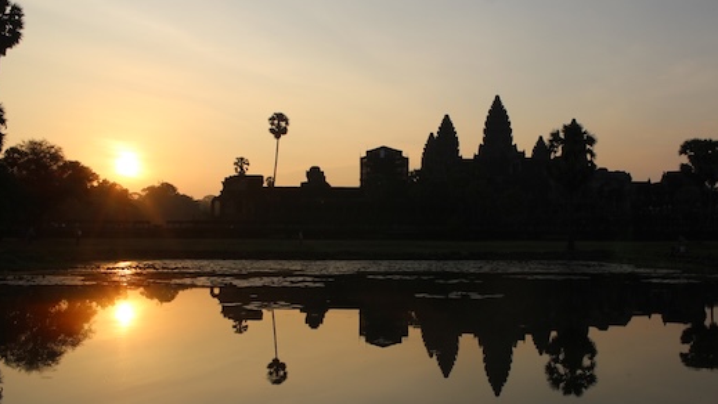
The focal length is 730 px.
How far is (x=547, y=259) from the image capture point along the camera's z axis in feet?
145

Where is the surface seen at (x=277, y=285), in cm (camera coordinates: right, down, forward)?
(-299, 307, 2671)

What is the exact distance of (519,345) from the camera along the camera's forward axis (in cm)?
1394

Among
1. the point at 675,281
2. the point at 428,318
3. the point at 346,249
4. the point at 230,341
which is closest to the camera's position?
the point at 230,341

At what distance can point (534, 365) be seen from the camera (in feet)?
39.6

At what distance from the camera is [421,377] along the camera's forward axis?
11209mm

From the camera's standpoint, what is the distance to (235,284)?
27.4 metres

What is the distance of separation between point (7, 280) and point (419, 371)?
908 inches

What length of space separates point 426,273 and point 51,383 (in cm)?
2368

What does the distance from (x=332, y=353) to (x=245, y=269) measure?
22983 millimetres

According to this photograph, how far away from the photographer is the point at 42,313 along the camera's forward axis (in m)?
18.9

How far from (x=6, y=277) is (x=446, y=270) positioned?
19.3 metres

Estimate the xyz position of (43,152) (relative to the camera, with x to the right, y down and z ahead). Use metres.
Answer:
(-32.49, -5.05, 76.02)

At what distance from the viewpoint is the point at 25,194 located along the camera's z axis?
2703 inches

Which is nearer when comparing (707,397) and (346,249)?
(707,397)

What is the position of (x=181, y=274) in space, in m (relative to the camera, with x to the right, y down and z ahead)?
(-7.85, 3.23, 32.48)

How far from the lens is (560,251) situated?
164 ft

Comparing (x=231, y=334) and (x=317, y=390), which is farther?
(x=231, y=334)

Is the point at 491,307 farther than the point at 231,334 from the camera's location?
Yes

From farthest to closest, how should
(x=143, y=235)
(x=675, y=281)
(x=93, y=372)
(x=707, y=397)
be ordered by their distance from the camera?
(x=143, y=235) → (x=675, y=281) → (x=93, y=372) → (x=707, y=397)

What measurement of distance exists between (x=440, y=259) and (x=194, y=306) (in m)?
24.6

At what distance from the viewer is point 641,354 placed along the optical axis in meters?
13.1

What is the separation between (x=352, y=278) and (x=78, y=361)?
702 inches
